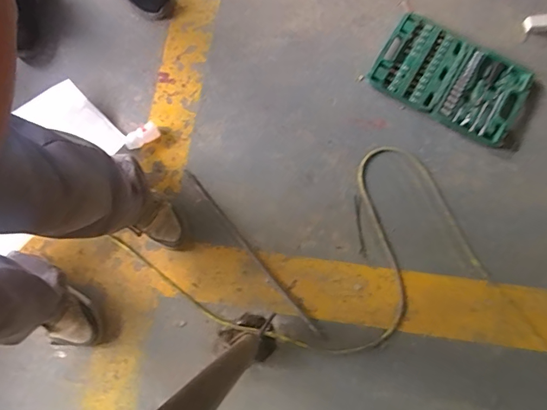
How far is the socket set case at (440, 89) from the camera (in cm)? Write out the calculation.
Edges: (384, 44), (520, 113)
Physical span ~ 41.1 cm
Apparent span = sqrt((520 - 384)**2 + (113 - 44)**2) = 153 px
Focal length ~ 410 px
Distance from the camera = focal length * physical span / apparent span = 410 * 41.1 / 153 = 110.1 cm
